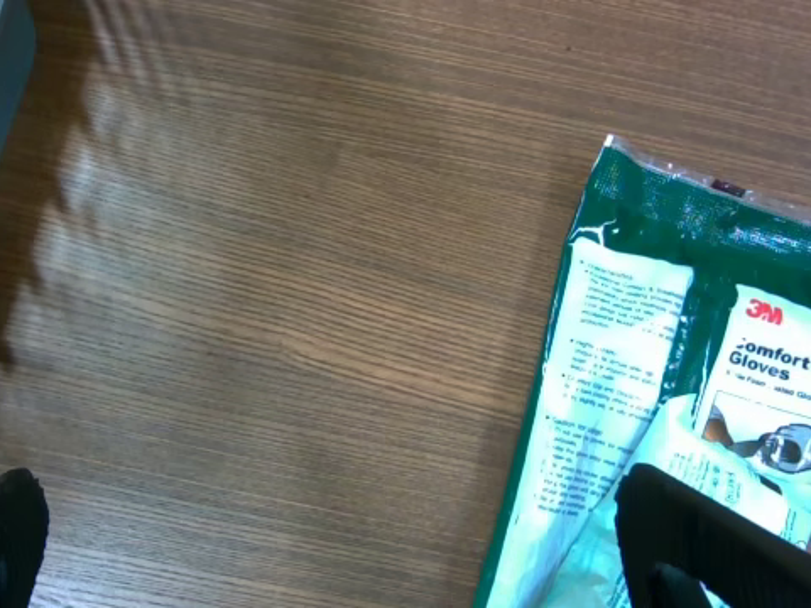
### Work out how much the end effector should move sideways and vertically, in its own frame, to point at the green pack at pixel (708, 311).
0.161 meters right / 0.031 meters down

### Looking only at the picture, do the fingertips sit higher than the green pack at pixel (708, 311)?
No

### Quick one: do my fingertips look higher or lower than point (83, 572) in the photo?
Higher

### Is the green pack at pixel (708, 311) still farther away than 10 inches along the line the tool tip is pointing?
No

